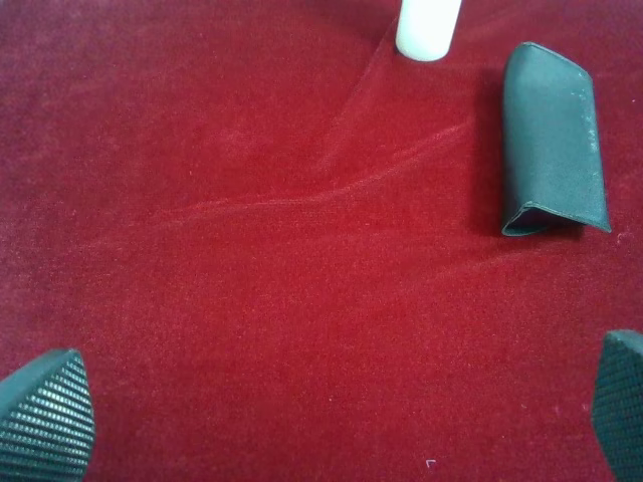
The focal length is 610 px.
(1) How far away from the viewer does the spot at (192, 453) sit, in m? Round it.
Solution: Close to 0.35m.
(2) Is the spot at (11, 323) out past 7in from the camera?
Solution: yes
